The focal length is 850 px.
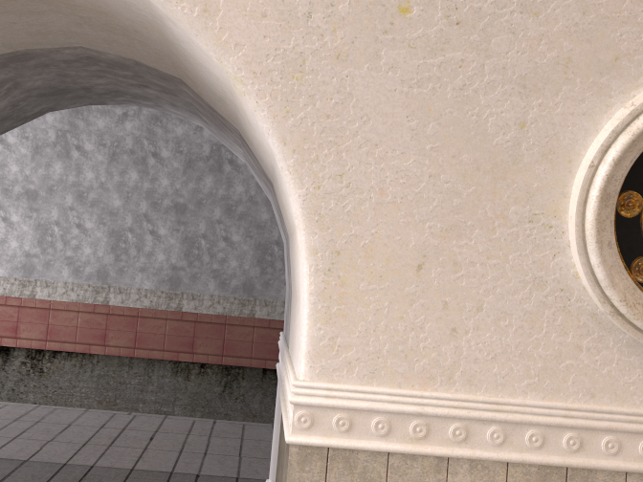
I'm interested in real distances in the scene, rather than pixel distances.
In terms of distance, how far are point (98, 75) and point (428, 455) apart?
11.1ft

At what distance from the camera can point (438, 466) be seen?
11.7 feet

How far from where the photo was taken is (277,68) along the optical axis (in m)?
3.29

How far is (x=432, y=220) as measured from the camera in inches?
138

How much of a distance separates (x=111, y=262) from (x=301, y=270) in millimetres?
8452

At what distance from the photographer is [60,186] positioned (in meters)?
11.2

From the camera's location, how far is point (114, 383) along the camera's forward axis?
11.6 m

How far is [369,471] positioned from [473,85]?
5.33ft

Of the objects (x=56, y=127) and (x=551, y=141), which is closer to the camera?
(x=551, y=141)

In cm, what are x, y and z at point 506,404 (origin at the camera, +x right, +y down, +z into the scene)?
(77, 68, 359)

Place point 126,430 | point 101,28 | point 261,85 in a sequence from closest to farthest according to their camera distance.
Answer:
point 261,85, point 101,28, point 126,430

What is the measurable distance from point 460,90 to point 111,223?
8.78 meters

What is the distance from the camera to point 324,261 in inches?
138

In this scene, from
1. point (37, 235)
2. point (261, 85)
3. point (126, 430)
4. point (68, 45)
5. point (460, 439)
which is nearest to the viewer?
point (261, 85)

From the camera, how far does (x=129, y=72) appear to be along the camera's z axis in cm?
525

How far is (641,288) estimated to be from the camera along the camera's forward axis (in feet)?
11.8

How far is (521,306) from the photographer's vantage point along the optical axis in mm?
3587

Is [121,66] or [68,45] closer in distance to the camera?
[68,45]

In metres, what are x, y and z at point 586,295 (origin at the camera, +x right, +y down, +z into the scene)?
(1.10, 0.23, 3.60)

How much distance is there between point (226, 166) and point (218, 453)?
4.56m

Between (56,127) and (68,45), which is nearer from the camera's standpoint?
(68,45)

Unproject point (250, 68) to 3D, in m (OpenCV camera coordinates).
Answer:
(-0.28, -0.67, 3.28)

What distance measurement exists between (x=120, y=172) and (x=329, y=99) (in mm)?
8270
